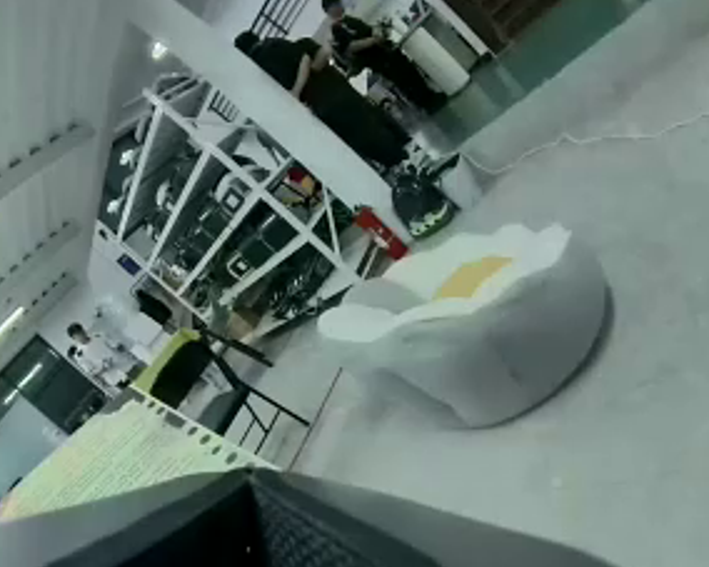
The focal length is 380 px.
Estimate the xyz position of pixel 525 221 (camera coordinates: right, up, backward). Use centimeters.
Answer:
(87.1, 30.9, -192.1)

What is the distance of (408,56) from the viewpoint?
148.52 inches

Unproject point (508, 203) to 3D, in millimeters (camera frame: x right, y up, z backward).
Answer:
(884, 447, -2168)

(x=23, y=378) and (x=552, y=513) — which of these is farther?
(x=23, y=378)

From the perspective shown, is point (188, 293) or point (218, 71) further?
point (188, 293)

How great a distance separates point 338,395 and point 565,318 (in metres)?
1.37

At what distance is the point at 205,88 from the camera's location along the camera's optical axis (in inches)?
104.04

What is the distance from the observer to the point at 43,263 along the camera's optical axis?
4062 millimetres

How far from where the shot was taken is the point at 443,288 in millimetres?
1527

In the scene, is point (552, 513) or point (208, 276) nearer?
point (552, 513)

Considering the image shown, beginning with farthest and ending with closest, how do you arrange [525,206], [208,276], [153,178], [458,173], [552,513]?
[208,276], [153,178], [458,173], [525,206], [552,513]

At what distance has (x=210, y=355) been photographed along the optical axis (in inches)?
72.38

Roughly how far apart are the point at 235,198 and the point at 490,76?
2.50 metres

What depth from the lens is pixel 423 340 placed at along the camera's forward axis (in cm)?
95.2

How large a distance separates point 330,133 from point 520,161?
129.1cm

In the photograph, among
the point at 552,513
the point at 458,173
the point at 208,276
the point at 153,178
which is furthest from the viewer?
the point at 208,276

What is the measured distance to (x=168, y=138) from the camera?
2620mm

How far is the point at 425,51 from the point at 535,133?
2.03 metres

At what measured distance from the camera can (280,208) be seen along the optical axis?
8.147 ft

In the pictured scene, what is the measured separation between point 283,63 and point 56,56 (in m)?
1.86

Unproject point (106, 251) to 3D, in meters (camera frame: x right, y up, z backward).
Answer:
(-4.340, 0.602, -5.682)

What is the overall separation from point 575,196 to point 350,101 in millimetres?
1727

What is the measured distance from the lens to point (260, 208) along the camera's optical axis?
2984 mm
